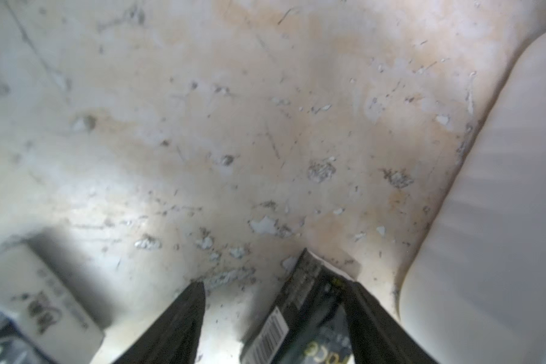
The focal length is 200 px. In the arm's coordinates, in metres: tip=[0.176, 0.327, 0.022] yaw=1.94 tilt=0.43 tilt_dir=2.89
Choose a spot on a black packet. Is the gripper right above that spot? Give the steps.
Black packet: at (308, 315)
Spot straight below the gripper: (261, 277)
Error right in the picture ~ 0.016 m
Error up in the picture ~ -0.005 m
Picture right, in the arm's axes = (cos(yaw), sin(yaw)) = (cos(1.94), sin(1.94)) = (-0.361, 0.933)
Picture up, in the arm's axes = (-sin(yaw), cos(yaw)) = (-0.933, -0.361)
Move = error right * picture right + error up * picture up = 0.016 * (-0.361, 0.933) + (-0.005) * (-0.933, -0.361) = (-0.001, 0.017) m
Target = tip + move = (0.176, 0.327) + (-0.001, 0.017) = (0.175, 0.344) m
Distance to move = sqrt((-0.001)**2 + 0.017**2) = 0.017 m
Lined up (within 0.02 m)? 0.017 < 0.02, so yes
